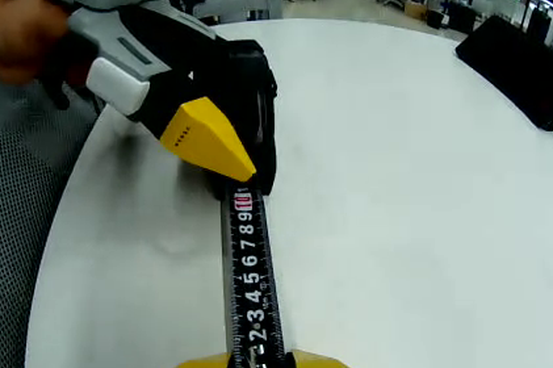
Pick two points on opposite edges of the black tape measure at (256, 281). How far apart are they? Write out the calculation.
True size ≈ 2.3 cm
Edge pixels: (228, 285), (273, 279)
Size in the image = √((273 − 228)² + (285 − 279)²) = 45 px
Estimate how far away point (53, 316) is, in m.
0.141
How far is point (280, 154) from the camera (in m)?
0.202
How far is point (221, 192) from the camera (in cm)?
17.5
